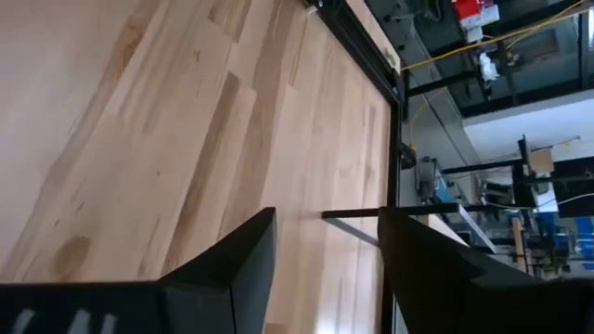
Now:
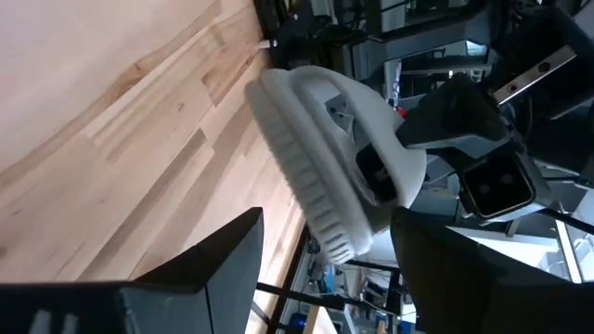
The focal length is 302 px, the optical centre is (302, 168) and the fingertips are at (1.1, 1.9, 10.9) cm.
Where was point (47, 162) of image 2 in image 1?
[87, 150]
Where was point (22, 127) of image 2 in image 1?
[46, 124]
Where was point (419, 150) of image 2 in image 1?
out of view
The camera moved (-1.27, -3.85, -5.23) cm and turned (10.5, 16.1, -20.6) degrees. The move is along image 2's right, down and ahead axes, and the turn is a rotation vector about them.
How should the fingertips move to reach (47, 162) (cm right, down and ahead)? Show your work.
Same point in image 1: (87, 150)
Lens distortion: small
Without the rotation = (87, 150) rotated by (-10.5, -16.1, 20.6) degrees = (-51, 94)
Parallax in x = -51 - 47 = -98 px
Pixels from centre = -51 - 302 = -353 px
Depth = (focal length * move right - pixels from centre * move ahead) / parallax = (302 * (-1.27) - (-353) * (-5.23)) / (-98) = (-383.54 - 1846.19) / (-98) = -2229.73 / (-98) = 22.8 cm
Right of the camera ~ -19.6 cm
Down from the camera ~ -0.4 cm
From the fingertips = (right, down, depth) - fingertips = (-19.6, -0.4, 22.8) - (1.1, 1.9, 10.9) = (-20.7, -2.3, 11.9) cm
Between the fingers? no
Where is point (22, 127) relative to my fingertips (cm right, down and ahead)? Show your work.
Same point in image 1: (46, 124)
Lens distortion: small
Without the rotation = (46, 124) rotated by (-10.5, -16.1, 20.6) degrees = (-93, 43)
Parallax in x = -93 - 22 = -115 px
Pixels from centre = -93 - 302 = -395 px
Depth = (focal length * move right - pixels from centre * move ahead) / parallax = (302 * (-1.27) - (-395) * (-5.23)) / (-115) = (-383.54 - 2065.85) / (-115) = -2449.39 / (-115) = 21.3 cm
Right of the camera ~ -20.1 cm
Down from the camera ~ -2.9 cm
From the fingertips = (right, down, depth) - fingertips = (-20.1, -2.9, 21.3) - (1.1, 1.9, 10.9) = (-21.2, -4.8, 10.4) cm
Between the fingers? no
